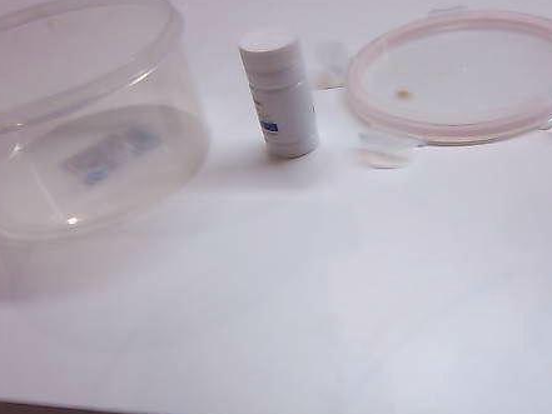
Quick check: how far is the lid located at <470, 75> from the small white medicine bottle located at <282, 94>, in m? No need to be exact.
0.13 metres
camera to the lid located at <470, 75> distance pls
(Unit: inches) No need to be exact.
14 inches
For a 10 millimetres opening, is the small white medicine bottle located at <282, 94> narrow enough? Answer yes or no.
no
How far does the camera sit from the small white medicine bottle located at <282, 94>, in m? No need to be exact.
0.30 metres
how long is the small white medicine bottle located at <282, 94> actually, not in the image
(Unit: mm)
67 millimetres
